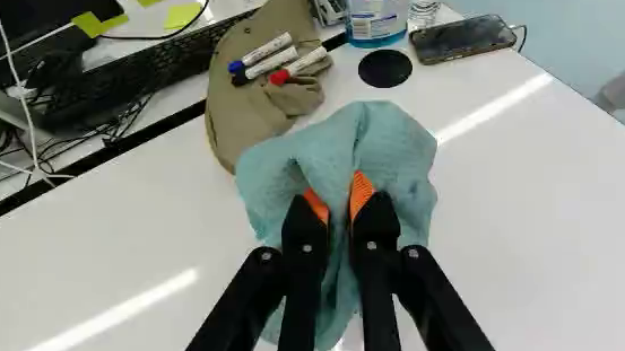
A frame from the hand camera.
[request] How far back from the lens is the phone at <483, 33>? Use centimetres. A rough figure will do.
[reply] approx. 45 centimetres
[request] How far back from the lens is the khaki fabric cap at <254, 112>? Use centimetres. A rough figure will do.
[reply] approx. 41 centimetres
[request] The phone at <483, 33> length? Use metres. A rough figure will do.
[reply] approx. 0.16 metres
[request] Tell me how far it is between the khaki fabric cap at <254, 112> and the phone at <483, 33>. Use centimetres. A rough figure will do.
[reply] approx. 40 centimetres
